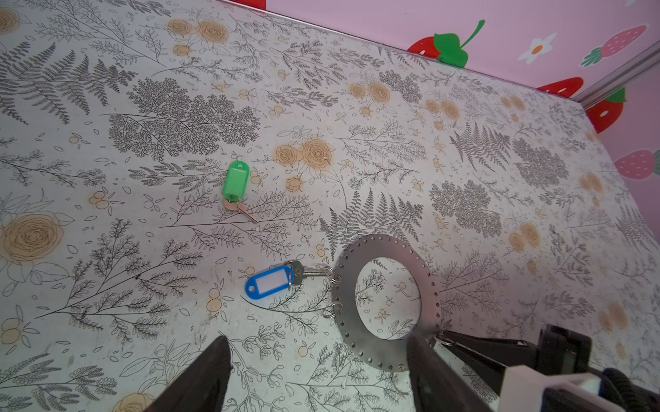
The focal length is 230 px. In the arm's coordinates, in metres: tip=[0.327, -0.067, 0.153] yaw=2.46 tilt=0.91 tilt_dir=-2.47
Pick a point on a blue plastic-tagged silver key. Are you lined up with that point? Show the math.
Blue plastic-tagged silver key: pixel (273, 281)
Spot straight below the gripper: (277, 335)
Gap right in the picture: about -0.009 m
Gap up in the picture: about 0.047 m
Picture right, in the arm's axes = (cos(yaw), sin(yaw)) = (cos(2.46), sin(2.46)) = (-0.777, 0.630)
Picture up, in the arm's axes = (-sin(yaw), cos(yaw)) = (-0.630, -0.777)
Move = gap right * picture right + gap up * picture up = -0.009 * (-0.777, 0.630) + 0.047 * (-0.630, -0.777) = (-0.023, -0.042) m
Goal = tip + move = (0.327, -0.067) + (-0.023, -0.042) = (0.304, -0.109) m
Distance to move = sqrt((-0.023)^2 + (-0.042)^2) = 0.048 m
Lined up (within 0.02 m)? 0.048 >= 0.02, so no
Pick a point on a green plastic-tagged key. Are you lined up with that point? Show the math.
Green plastic-tagged key: pixel (239, 169)
Spot straight below the gripper: (277, 335)
Gap right in the picture: about -0.056 m
Gap up in the picture: about 0.162 m
Picture right, in the arm's axes = (cos(yaw), sin(yaw)) = (cos(2.46), sin(2.46)) = (-0.777, 0.630)
Picture up, in the arm's axes = (-sin(yaw), cos(yaw)) = (-0.630, -0.777)
Move = gap right * picture right + gap up * picture up = -0.056 * (-0.777, 0.630) + 0.162 * (-0.630, -0.777) = (-0.059, -0.161) m
Goal = tip + move = (0.327, -0.067) + (-0.059, -0.161) = (0.268, -0.228) m
Distance to move = sqrt((-0.059)^2 + (-0.161)^2) = 0.171 m
Lined up (within 0.02 m)? 0.171 >= 0.02, so no
